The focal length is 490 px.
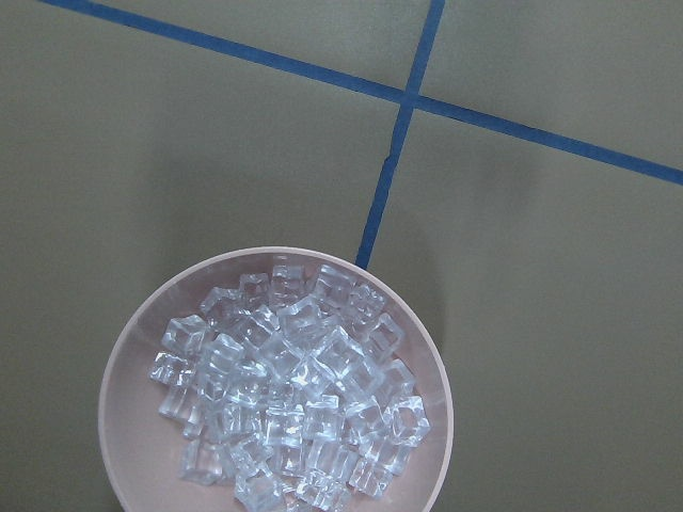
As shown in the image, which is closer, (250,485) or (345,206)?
(250,485)

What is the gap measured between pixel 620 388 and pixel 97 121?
44.3cm

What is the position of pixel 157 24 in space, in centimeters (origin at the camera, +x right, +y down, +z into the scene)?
(-13.7, -17.1, 36.5)

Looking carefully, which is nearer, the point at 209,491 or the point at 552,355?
the point at 209,491

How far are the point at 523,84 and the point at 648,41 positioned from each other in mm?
97

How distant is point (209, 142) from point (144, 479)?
0.234 metres

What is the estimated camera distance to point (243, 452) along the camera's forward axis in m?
0.324

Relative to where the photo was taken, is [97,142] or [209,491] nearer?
[209,491]

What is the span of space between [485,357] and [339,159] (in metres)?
0.186

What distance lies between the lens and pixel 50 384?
14.92 inches

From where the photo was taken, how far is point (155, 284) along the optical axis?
0.375 meters

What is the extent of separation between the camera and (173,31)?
365 millimetres

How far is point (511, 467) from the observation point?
1.241 feet

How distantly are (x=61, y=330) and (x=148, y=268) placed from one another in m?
0.083

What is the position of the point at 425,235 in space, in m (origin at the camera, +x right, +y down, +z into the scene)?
(0.062, -0.014, 0.371)

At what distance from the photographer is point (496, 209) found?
369 mm

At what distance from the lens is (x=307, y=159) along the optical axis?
0.369m

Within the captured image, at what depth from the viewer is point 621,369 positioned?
1.227ft

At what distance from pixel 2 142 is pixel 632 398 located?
1.689 feet

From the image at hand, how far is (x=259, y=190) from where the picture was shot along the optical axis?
370 mm

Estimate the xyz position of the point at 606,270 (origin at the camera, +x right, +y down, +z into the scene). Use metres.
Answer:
(0.198, 0.012, 0.370)
